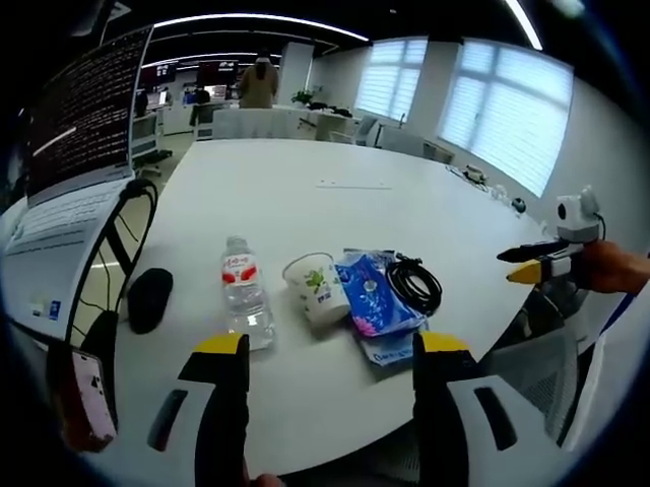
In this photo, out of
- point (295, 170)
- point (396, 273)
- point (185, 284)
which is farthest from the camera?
point (295, 170)

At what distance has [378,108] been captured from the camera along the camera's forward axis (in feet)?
11.476

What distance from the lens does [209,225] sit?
1.226 ft

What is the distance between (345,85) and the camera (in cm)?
412.8

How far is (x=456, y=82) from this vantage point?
2.000 m

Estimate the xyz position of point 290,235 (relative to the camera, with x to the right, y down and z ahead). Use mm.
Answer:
(-76, -11, 399)

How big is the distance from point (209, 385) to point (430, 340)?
0.098 metres

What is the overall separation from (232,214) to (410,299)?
1.241 ft

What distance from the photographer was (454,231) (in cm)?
56.8

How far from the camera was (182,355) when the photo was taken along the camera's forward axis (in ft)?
0.592

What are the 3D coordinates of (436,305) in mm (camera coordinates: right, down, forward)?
(174, 106, 315)

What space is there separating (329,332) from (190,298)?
19.7cm

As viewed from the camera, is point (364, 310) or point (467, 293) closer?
point (364, 310)

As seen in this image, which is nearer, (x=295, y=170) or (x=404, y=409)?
(x=404, y=409)

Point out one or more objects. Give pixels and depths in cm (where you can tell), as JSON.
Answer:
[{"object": "paper cup", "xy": [316, 289], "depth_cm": 24.4}, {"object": "water bottle", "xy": [245, 295]}]

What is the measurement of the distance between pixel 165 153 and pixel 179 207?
122.32 inches

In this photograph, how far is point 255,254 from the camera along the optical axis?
0.343 metres

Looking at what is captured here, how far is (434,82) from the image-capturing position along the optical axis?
2.308 meters
